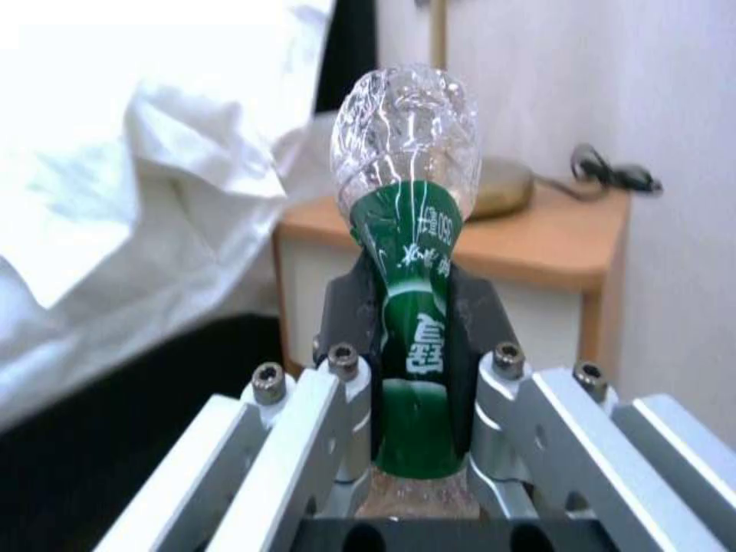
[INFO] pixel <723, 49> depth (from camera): 46.3 cm
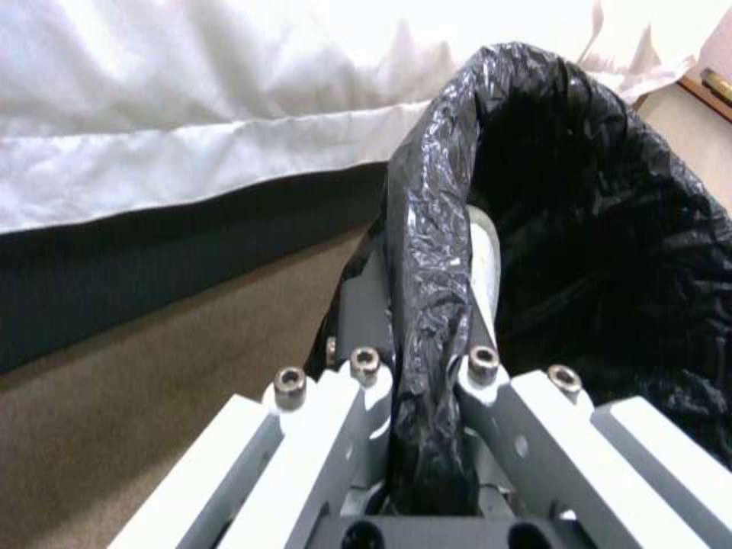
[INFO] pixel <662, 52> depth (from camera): 65.8 cm
